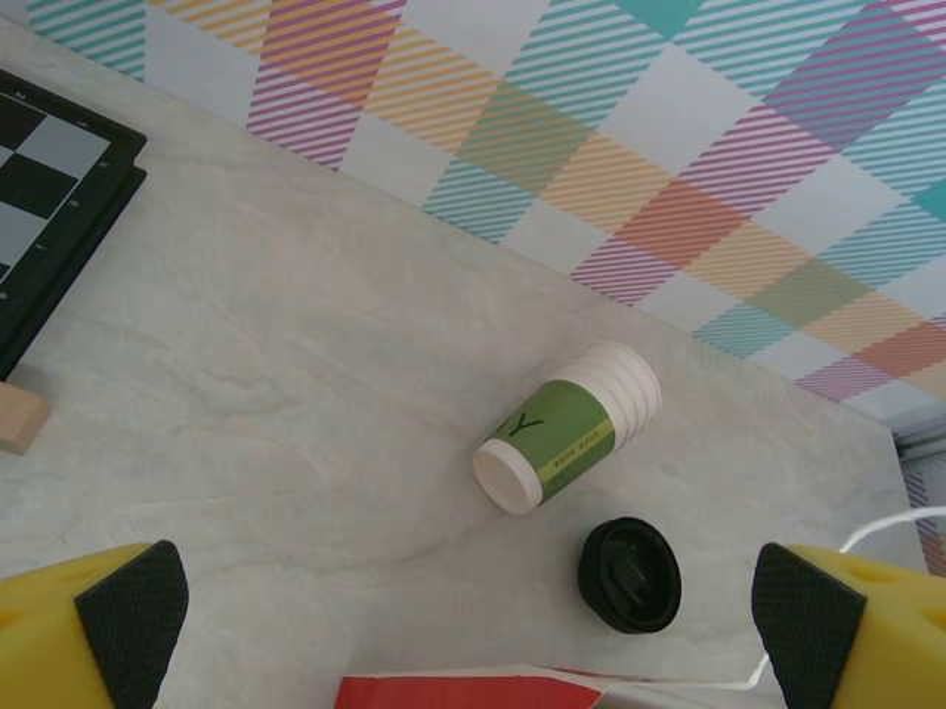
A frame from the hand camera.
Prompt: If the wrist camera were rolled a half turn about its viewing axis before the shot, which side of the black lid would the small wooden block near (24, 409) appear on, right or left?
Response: right

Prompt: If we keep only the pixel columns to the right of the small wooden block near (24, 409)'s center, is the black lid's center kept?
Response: yes

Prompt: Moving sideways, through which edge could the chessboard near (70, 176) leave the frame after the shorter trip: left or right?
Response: left

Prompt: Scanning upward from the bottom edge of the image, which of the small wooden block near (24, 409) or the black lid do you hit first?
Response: the black lid

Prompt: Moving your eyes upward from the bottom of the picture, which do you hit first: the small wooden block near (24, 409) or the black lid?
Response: the black lid

